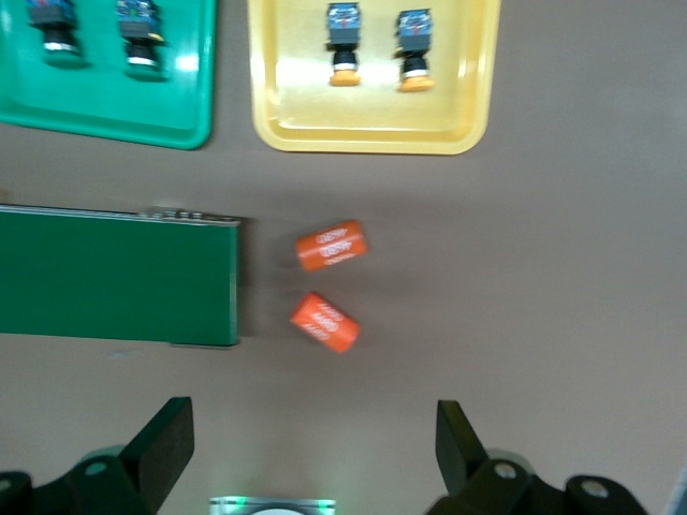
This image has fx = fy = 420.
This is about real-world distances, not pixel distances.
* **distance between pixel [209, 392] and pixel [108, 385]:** 14.5 centimetres
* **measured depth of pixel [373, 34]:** 46.9 centimetres
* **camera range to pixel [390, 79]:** 48.4 centimetres
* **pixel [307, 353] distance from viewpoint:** 59.0 centimetres
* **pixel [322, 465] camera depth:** 65.2 centimetres
